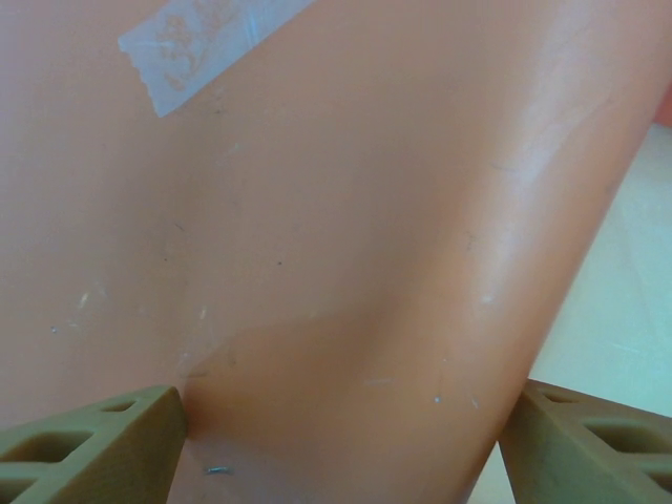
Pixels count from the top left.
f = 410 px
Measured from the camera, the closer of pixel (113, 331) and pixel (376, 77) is pixel (376, 77).
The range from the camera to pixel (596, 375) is thirteen centimetres.
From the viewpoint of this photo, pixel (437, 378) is seven centimetres away.
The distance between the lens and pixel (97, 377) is ten centimetres.
